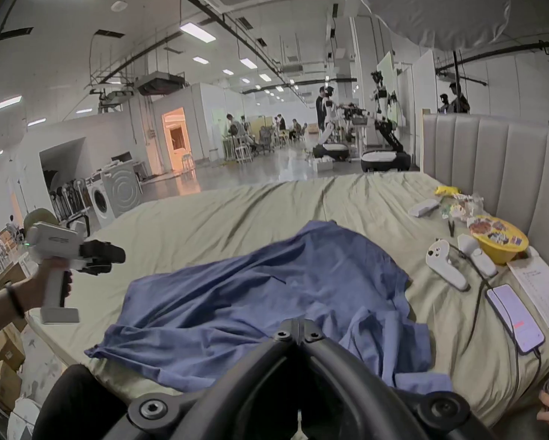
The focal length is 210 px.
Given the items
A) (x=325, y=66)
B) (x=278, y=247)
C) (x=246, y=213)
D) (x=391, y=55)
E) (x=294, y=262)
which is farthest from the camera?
(x=325, y=66)

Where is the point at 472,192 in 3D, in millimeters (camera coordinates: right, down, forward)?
(746, -119, 556)

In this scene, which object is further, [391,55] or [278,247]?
[391,55]

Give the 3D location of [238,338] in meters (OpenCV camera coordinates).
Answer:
(-0.059, 0.180, 0.289)

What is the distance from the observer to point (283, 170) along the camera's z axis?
4116 millimetres

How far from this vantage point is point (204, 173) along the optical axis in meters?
5.52

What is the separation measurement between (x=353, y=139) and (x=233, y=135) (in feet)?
11.90

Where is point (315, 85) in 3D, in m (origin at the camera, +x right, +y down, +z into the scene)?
(1.265, -4.614, 6.247)

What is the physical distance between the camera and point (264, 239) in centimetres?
60.5

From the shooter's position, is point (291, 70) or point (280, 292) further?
point (291, 70)

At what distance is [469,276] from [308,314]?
35.6 centimetres

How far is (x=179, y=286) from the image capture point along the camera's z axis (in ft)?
1.47

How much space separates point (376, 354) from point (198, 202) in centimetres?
104.7

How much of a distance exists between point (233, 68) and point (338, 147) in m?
5.38

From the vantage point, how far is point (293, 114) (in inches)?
263.92

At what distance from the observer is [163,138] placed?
22.074ft

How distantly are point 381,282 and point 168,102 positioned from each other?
8.41 metres

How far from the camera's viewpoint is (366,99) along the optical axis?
4.67 meters

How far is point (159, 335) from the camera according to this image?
0.32 metres

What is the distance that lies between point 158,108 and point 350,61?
684.8 centimetres

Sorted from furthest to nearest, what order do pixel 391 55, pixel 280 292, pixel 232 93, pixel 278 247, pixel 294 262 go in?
pixel 232 93
pixel 391 55
pixel 278 247
pixel 294 262
pixel 280 292

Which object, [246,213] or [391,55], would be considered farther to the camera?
[391,55]

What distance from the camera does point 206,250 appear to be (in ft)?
1.94
